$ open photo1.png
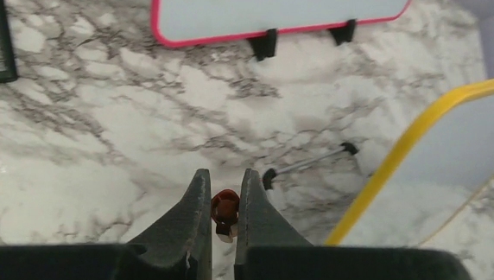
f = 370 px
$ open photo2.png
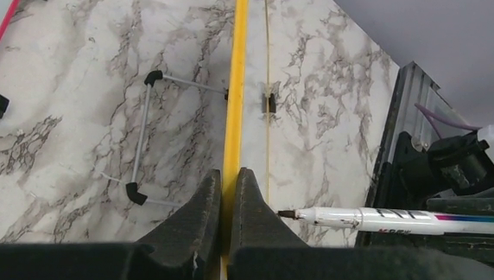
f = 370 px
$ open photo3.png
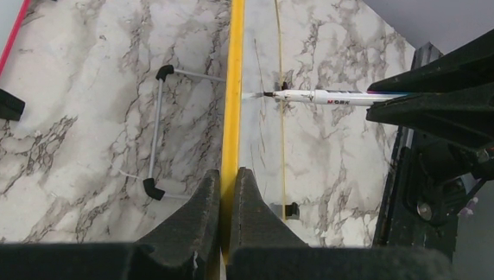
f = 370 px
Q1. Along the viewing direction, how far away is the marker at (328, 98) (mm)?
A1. Approximately 258 mm.

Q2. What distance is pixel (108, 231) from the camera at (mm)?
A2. Maybe 338 mm.

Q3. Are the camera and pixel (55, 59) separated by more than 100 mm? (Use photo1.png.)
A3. Yes.

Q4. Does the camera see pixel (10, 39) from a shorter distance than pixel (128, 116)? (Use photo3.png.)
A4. Yes.

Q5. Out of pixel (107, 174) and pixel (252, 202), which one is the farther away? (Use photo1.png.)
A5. Pixel (107, 174) sits farther back.

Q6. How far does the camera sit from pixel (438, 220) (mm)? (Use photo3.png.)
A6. Somewhere near 558 mm.

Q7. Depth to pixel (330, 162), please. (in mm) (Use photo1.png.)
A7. It's 458 mm away.

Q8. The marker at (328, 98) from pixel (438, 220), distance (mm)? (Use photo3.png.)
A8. 406 mm

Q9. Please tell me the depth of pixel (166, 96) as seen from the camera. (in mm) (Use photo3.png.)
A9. That's 423 mm.

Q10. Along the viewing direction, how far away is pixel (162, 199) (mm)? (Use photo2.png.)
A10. 384 mm from the camera.

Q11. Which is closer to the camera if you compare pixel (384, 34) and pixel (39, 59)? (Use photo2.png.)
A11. pixel (39, 59)

